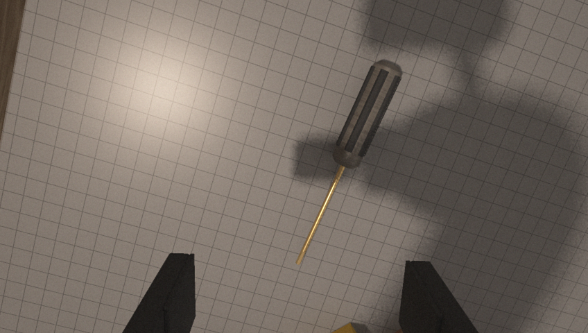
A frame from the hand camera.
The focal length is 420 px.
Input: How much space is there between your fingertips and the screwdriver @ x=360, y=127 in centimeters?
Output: 14.1 cm.
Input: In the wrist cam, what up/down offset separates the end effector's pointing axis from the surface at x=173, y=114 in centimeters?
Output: Up: 3.2 cm.
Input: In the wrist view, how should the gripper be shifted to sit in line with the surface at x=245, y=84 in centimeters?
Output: Left: 2.9 cm, up: 5.0 cm.
